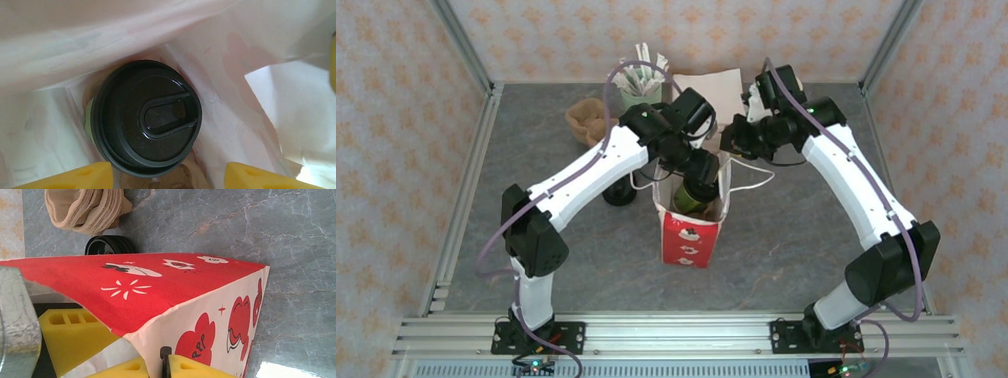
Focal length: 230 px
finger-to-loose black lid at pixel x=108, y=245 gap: 29.7 centimetres
